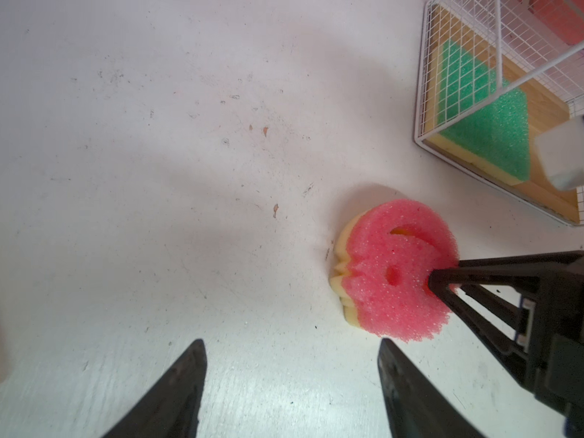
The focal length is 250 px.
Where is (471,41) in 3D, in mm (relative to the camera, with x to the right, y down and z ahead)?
(235, -218, 318)

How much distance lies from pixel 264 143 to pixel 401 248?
134 mm

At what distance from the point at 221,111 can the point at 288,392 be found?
20.5 cm

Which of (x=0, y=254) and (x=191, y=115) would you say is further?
(x=191, y=115)

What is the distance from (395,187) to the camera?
246mm

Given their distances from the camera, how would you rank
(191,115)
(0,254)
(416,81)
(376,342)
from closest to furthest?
(0,254)
(191,115)
(376,342)
(416,81)

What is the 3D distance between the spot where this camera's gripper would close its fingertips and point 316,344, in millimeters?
106

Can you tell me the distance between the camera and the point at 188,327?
16.2 centimetres

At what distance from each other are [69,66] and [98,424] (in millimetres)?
208

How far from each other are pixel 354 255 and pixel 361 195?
6.7cm

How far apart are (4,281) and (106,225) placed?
5.3 cm

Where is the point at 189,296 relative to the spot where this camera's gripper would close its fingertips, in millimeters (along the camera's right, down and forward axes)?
(-69, -1, 69)

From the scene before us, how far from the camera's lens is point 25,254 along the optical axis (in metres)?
0.138

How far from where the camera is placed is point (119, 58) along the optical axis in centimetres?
17.1

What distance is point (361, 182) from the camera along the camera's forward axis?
23.2 centimetres

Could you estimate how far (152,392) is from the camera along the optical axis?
0.068m

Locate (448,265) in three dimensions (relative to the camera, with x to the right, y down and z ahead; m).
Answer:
(0.126, 0.035, 0.199)

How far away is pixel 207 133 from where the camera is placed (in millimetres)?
186

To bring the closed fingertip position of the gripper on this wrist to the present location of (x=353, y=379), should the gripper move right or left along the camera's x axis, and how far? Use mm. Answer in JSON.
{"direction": "right", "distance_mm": 50}

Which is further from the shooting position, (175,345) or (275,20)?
(275,20)

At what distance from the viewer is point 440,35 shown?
11.55 inches

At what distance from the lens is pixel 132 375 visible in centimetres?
14.7

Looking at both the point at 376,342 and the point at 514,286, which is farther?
the point at 376,342

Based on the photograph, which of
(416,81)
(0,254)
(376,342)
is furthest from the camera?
(416,81)

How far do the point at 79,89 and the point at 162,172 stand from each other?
0.071 meters

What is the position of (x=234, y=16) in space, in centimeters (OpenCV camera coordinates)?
(-5.0, -16.6, 21.1)

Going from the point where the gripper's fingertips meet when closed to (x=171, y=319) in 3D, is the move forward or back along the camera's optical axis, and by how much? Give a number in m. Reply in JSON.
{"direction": "forward", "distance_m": 0.063}
